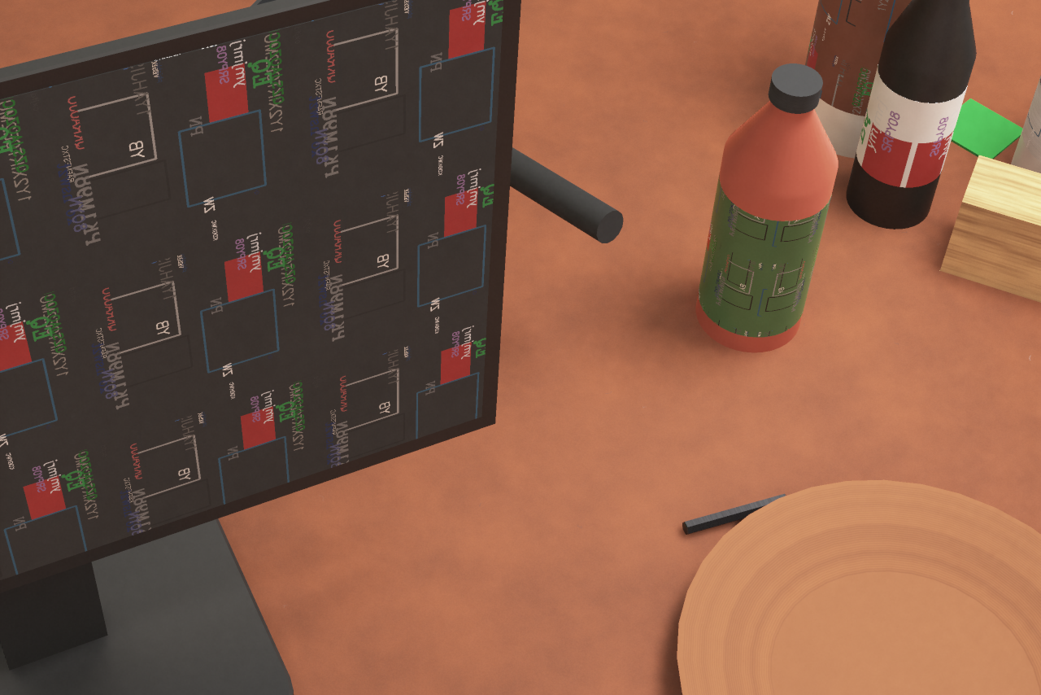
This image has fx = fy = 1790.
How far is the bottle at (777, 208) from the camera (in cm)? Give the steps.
Real span ≈ 6.8 cm
Opposite edges: (716, 194), (824, 220)
Span in pixels = √((824 - 716)² + (220 - 194)²) = 111 px
Depth = focal length × real span / span in pixels = 1790 × 6.8 / 111 = 109.7 cm
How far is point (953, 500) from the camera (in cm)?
107.4
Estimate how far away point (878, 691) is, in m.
1.001
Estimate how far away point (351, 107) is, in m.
0.783
